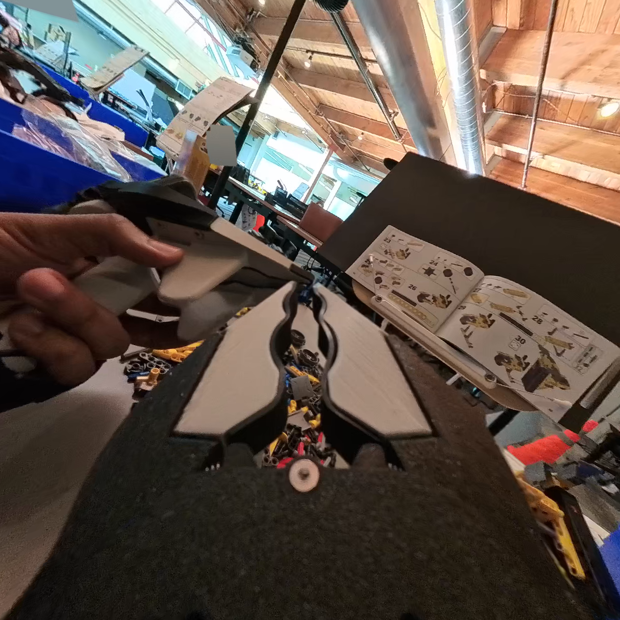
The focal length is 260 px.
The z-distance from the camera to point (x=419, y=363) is 8 cm.
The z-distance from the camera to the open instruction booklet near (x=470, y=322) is 38 cm.
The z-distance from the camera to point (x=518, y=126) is 357 cm.
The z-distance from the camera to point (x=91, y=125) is 123 cm.
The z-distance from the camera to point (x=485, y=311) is 38 cm.
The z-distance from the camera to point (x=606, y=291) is 35 cm.
